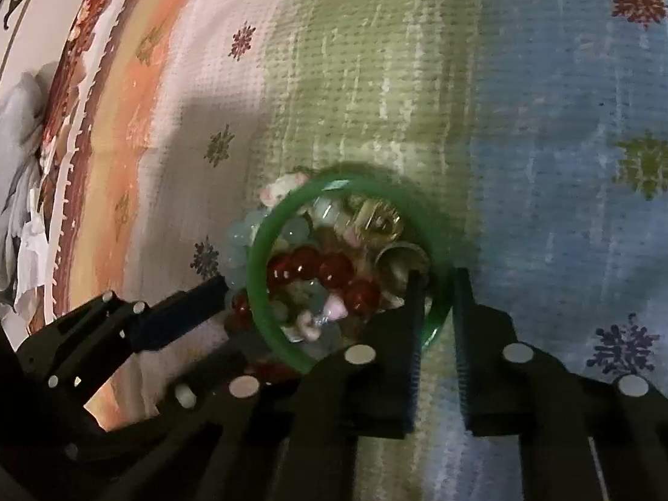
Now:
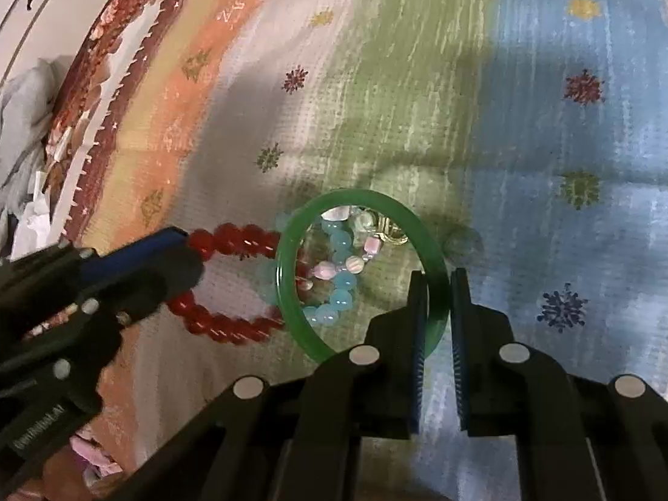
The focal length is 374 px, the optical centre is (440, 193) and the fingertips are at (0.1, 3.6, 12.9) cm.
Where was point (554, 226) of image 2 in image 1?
[612, 228]
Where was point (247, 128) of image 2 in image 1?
[197, 111]
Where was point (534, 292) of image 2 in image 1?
[582, 327]
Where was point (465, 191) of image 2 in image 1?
[472, 178]
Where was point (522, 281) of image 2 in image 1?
[562, 310]
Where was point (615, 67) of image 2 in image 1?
out of view
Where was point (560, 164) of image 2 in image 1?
[617, 124]
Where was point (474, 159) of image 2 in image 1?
[481, 124]
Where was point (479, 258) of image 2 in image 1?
[500, 278]
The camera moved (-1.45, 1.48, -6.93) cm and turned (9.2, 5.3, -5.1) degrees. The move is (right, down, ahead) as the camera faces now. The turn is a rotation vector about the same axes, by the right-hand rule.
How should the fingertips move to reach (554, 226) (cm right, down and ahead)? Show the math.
In image 1: (612, 228)
Lens distortion: significant, but it mostly cancels in the depth
With the camera's turn undone = (612, 228) rotated by (-9.2, -5.3, 5.1) degrees = (570, 301)
Parallax in y = 301 − 226 = 75 px
Pixels from centre = 301 − 193 = 108 px
Depth = (focal length × move down − pixels from centre × move ahead) / parallax = (374 × 1.48 − 108 × (-6.93)) / 75 = (553.52 − (-748.44)) / 75 = 1301.96 / 75 = 17.4 cm
Right of the camera ≈ 5.5 cm
Down from the camera ≈ 1.6 cm
Offset = (right, down, depth) − fingertips = (5.5, 1.6, 17.4) − (0.1, 3.6, 12.9) = (5.4, -2.0, 4.5) cm
Between the fingers? no
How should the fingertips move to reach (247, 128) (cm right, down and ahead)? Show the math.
In image 1: (197, 111)
Lens distortion: too large to triangulate
Estimated depth ≈ 24.1 cm
Right of the camera ≈ -13.9 cm
Down from the camera ≈ -4.7 cm
Offset = (right, down, depth) − fingertips = (-13.9, -4.7, 24.1) − (0.1, 3.6, 12.9) = (-14.0, -8.3, 11.2) cm
Between the fingers? no
